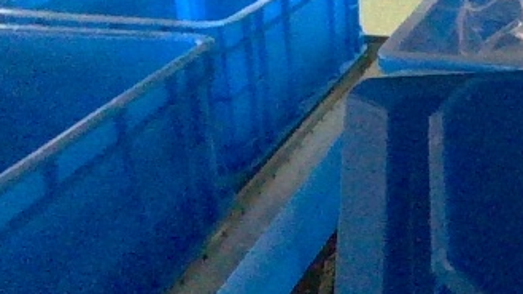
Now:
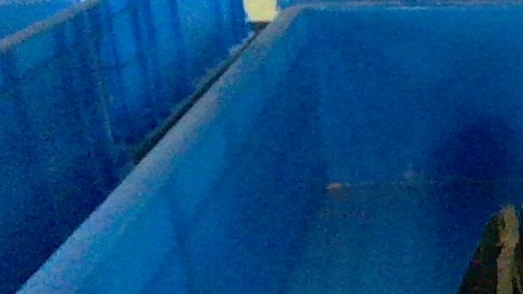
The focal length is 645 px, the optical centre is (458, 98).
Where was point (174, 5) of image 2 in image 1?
[288, 32]
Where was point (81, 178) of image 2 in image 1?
[184, 218]
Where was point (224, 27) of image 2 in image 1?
[338, 45]
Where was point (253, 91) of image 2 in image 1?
[337, 192]
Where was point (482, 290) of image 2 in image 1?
on the gripper
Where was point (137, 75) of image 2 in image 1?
[247, 106]
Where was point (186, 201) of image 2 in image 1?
out of view
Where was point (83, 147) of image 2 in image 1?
[188, 187]
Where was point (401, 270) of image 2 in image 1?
out of view
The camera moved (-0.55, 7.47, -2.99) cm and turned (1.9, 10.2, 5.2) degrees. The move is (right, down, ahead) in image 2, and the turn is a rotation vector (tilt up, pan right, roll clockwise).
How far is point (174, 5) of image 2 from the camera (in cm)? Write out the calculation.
Match in image 1: (288, 32)
Lens distortion: small
With the camera's turn undone = (288, 32) rotated by (-1.9, -10.2, -5.2) degrees = (154, 72)
Shift in y = 72 - 5 = 67 px
Pixels from centre = 72 - 98 = -26 px
Depth = (focal length × move down - pixels from centre × move ahead) / shift = (645 × 7.47 - (-26) × (-2.99)) / 67 = (4818.15 - 77.74) / 67 = 4740.41 / 67 = 70.8 cm
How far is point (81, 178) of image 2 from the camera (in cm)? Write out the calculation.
Match in image 1: (184, 218)
Lens distortion: small
With the camera's turn undone = (184, 218) rotated by (-1.9, -10.2, -5.2) degrees = (48, 286)
Shift in y = 286 - 178 = 108 px
Pixels from centre = 286 - 98 = 188 px
Depth = (focal length × move down - pixels from centre × move ahead) / shift = (645 × 7.47 - 188 × (-2.99)) / 108 = (4818.15 - (-562.12)) / 108 = 5380.27 / 108 = 49.8 cm
